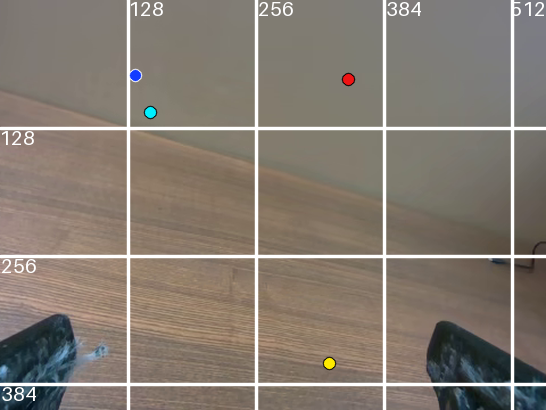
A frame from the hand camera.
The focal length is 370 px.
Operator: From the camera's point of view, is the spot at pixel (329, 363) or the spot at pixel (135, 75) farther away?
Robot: spot at pixel (135, 75)
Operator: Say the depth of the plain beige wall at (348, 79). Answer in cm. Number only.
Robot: 58.4
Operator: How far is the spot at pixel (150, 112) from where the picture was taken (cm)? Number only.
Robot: 57.5
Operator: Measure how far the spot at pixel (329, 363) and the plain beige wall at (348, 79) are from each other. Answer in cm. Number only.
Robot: 43.0
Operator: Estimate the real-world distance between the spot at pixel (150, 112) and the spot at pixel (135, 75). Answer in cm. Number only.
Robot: 5.8
